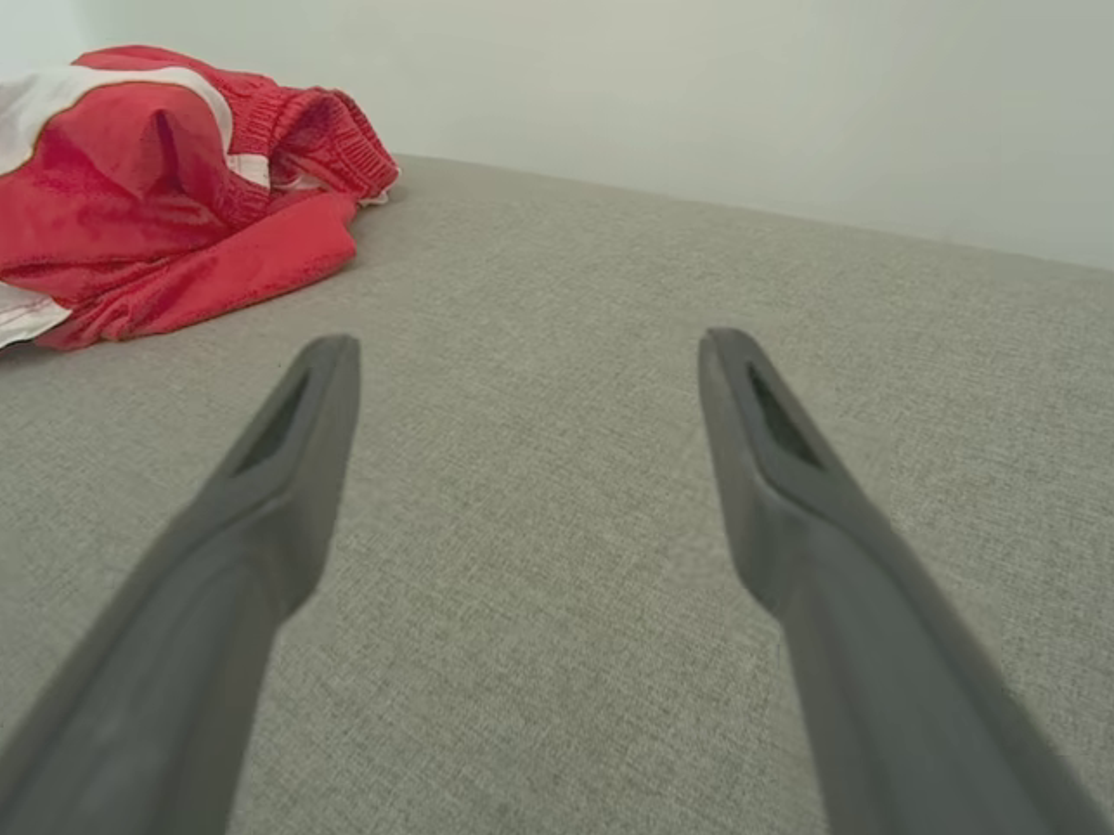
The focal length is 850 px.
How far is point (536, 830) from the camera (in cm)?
17.5
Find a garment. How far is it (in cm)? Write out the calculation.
Position in the image: (146, 186)
Opposite edges: (7, 79), (78, 347)
Apparent size = √((78 - 7)² + (347 - 79)²) = 277 px
Actual size ≈ 11.9 cm
Distance from the camera = focal length × actual size / apparent size = 850 × 11.9 / 277 = 36.5 cm
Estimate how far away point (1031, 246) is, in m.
0.52
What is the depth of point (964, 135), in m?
0.52
